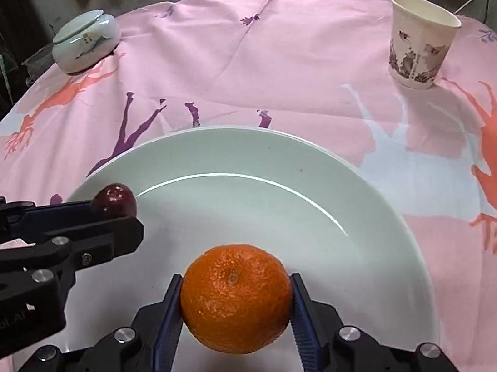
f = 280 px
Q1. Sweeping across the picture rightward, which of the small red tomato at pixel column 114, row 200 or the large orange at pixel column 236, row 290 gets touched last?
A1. the large orange

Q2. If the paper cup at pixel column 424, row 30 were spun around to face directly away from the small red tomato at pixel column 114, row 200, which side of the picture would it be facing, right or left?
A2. right

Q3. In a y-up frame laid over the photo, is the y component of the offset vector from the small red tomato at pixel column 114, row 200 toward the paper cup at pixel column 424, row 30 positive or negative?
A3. positive

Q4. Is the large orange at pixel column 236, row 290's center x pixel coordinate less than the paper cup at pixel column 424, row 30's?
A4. yes

